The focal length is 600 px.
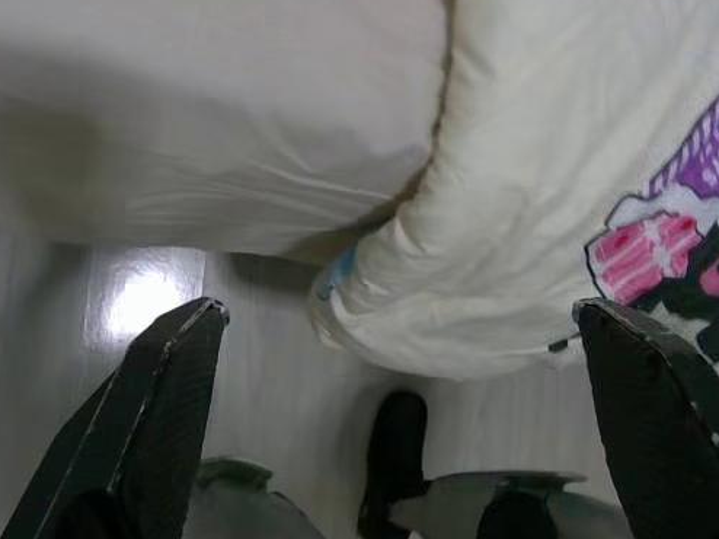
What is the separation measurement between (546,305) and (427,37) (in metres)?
0.170

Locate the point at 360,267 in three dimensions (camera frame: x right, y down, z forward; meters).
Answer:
(0.001, -0.001, 0.340)

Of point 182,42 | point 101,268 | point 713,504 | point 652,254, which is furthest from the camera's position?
point 101,268

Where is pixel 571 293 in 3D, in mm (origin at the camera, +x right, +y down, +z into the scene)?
(123, 14, 342)

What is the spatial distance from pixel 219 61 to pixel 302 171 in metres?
0.069

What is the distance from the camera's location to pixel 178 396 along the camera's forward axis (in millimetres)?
88

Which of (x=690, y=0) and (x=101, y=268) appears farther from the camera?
(x=101, y=268)

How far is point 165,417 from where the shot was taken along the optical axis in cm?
8.2

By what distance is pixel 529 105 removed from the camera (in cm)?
27.8

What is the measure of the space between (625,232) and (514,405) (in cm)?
58.9

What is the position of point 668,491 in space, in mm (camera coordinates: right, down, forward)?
(41, 30, 79)

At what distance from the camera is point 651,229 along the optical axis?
1.068 ft

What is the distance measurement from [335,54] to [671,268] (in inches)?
9.12

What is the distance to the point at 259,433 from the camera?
72.5 cm

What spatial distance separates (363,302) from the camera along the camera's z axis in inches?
13.85

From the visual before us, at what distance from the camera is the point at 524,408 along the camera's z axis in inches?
34.29

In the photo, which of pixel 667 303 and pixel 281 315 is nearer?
pixel 667 303

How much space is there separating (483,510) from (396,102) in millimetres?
316

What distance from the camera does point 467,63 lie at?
0.888ft

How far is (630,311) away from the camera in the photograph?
4.06 inches

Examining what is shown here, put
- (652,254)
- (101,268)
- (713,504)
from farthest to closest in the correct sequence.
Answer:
1. (101,268)
2. (652,254)
3. (713,504)

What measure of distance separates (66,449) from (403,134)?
221 millimetres

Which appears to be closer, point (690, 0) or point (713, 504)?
point (713, 504)
